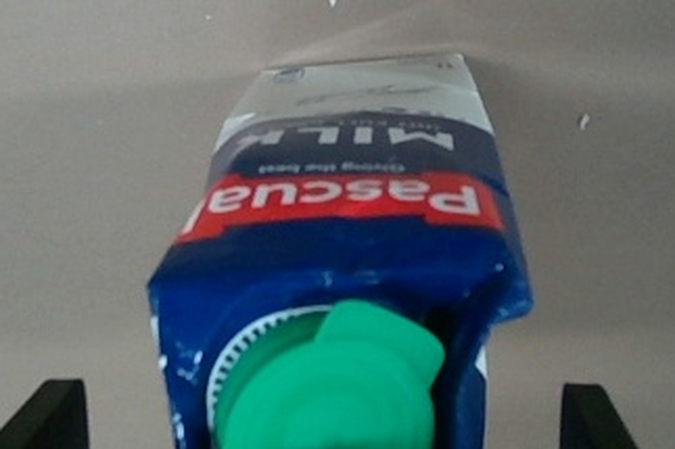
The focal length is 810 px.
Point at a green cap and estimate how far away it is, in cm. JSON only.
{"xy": [329, 418], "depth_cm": 11.0}
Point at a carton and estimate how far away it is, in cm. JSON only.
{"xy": [358, 191], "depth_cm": 13.9}
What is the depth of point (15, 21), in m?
0.295
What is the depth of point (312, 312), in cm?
11.5
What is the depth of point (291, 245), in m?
0.122
